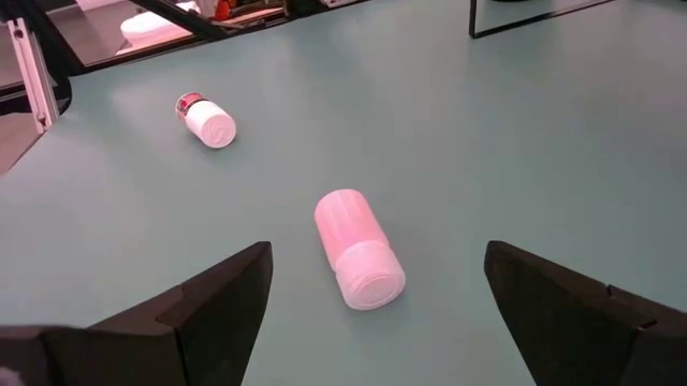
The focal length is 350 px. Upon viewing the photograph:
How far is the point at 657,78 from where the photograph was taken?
0.275 m

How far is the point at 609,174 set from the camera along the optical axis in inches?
8.48

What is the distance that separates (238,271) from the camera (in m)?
0.082

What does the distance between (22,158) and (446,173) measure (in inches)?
17.66

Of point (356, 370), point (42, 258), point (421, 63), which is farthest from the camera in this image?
point (421, 63)

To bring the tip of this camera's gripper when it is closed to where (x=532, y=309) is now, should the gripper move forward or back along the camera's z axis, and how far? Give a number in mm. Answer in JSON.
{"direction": "back", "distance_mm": 26}

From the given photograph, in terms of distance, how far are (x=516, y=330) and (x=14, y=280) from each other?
0.320m

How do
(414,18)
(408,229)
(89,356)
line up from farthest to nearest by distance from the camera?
(414,18)
(408,229)
(89,356)

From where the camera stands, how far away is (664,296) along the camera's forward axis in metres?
0.158

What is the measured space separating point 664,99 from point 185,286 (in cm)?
33.9

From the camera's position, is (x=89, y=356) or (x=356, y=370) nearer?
(x=89, y=356)

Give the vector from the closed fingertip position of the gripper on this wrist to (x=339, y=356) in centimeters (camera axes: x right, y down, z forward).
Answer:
(-1.3, 6.0, 5.7)

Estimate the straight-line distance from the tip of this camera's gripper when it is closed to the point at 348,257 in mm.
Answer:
64

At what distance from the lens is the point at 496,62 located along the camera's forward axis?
33.9cm

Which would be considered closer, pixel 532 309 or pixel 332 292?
pixel 532 309

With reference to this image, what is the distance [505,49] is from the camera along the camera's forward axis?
14.00 inches

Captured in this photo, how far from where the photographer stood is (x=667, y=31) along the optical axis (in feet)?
1.059

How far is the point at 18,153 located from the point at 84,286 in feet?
0.962

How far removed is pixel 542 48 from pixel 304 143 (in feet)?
0.840

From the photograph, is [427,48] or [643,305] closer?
[643,305]

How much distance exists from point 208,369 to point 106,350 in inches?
1.16

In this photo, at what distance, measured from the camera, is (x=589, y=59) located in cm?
31.3

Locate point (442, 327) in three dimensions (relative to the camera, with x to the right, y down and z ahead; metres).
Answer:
(0.047, 0.064, 0.167)

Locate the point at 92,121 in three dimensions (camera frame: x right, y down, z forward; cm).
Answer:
(-30.4, -8.7, 41.5)

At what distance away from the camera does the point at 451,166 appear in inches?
9.72

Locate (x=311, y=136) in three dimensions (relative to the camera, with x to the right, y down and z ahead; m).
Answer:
(-0.029, -0.050, 0.307)

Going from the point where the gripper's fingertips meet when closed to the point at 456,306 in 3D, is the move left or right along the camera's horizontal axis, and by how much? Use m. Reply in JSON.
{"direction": "right", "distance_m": 0.045}
